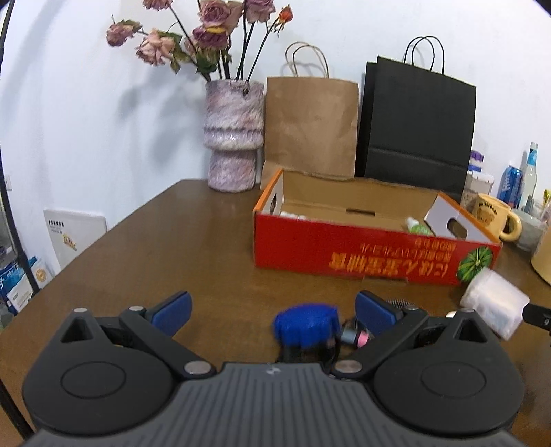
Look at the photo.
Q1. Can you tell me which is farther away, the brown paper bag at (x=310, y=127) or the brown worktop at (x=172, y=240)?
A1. brown paper bag

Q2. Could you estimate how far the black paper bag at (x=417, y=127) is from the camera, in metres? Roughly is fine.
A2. 0.45

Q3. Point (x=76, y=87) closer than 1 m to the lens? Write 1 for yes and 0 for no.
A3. 1

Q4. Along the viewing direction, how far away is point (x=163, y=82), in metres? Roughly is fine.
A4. 0.56

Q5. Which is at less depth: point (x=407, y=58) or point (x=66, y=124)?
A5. point (x=407, y=58)

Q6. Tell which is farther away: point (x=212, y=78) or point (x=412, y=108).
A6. point (x=212, y=78)

